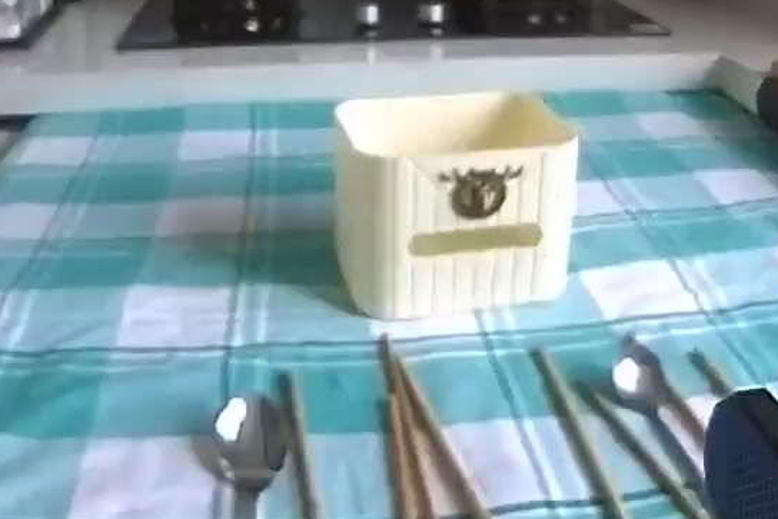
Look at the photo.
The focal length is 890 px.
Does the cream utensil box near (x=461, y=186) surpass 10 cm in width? Yep.
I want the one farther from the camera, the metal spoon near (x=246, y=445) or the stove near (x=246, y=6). The stove.
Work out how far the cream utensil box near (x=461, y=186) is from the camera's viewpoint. 59.0 cm.
